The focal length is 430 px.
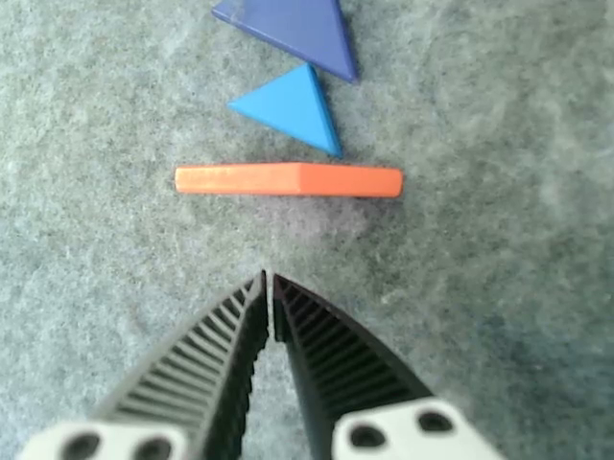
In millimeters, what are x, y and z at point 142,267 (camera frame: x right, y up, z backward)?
(-75, -15, -199)

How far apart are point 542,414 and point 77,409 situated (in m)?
0.201

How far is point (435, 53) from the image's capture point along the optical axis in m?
0.156

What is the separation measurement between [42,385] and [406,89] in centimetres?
21.9

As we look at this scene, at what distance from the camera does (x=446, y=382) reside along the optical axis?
150mm

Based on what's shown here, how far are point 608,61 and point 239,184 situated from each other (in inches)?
4.90

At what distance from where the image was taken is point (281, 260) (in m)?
0.174

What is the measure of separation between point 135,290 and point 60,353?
0.055 meters

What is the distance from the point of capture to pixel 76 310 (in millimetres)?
212

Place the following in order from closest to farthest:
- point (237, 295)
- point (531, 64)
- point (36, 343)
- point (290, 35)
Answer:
point (237, 295)
point (531, 64)
point (290, 35)
point (36, 343)

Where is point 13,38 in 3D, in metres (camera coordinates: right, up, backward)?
(-0.157, 0.105, -0.232)

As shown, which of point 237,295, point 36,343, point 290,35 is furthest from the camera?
point 36,343

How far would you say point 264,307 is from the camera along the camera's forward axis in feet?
0.420

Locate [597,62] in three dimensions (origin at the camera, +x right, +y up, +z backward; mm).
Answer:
(93, 55, -138)

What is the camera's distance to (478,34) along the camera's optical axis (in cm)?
15.1

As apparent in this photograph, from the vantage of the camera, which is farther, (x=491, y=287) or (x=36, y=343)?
(x=36, y=343)

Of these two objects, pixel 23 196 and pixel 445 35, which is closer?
pixel 445 35

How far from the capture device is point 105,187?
208 millimetres

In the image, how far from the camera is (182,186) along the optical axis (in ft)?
0.524

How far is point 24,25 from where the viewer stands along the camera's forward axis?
229 mm

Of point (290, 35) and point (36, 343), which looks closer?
point (290, 35)

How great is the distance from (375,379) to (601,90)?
0.390ft

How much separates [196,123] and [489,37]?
121 mm
